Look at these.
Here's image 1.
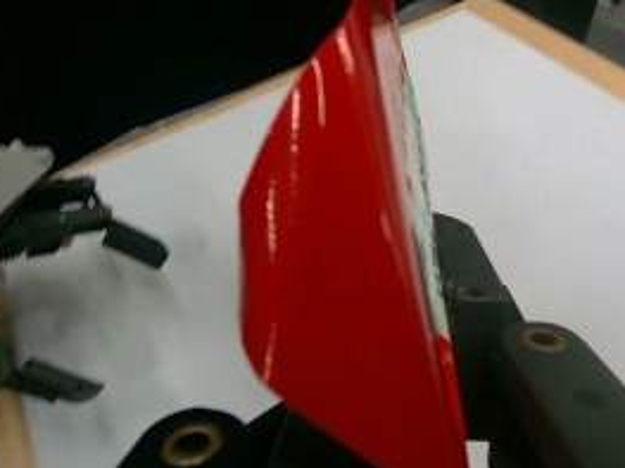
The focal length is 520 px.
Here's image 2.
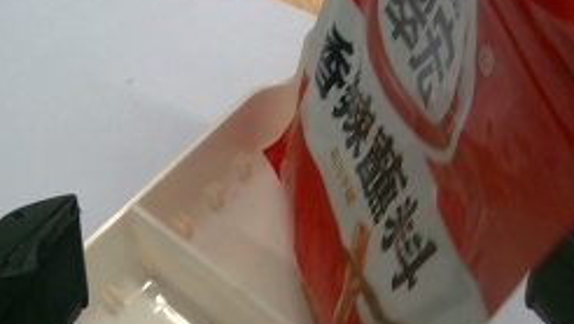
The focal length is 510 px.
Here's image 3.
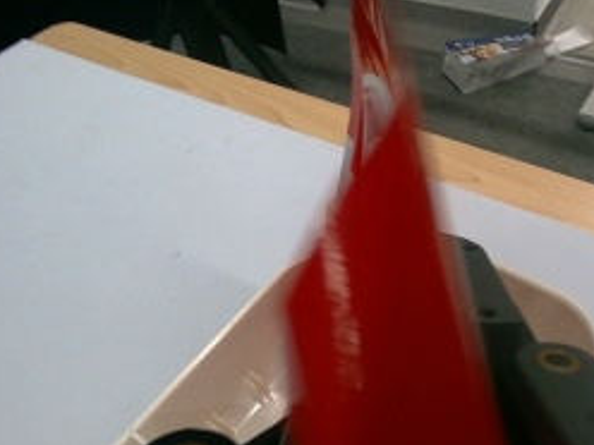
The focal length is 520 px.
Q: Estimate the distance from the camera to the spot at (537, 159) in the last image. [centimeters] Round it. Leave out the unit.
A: 115
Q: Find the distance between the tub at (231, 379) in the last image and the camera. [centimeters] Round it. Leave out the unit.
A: 25
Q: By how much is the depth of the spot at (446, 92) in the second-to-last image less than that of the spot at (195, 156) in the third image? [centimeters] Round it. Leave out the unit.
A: 27
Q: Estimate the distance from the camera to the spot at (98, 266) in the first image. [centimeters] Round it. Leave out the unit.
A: 40
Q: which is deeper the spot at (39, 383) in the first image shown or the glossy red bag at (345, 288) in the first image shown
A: spot at (39, 383) in the first image shown
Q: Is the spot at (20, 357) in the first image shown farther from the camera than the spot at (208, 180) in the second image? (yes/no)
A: Yes.
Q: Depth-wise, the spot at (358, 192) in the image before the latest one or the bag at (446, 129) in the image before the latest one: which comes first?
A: bag at (446, 129) in the image before the latest one
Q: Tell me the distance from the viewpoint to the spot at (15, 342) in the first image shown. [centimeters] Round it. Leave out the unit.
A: 37
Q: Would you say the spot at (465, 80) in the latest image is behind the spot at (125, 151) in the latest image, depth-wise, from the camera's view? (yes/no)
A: Yes.
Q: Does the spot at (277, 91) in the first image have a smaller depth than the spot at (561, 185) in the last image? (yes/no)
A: No.
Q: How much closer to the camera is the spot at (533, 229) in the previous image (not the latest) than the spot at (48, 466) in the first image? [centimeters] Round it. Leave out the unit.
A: 22
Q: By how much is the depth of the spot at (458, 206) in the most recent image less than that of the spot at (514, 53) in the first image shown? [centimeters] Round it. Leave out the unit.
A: 16
